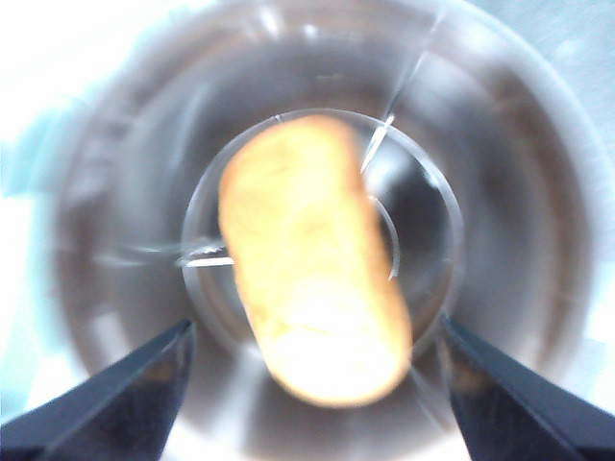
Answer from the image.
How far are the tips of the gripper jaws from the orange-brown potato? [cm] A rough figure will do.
2 centimetres

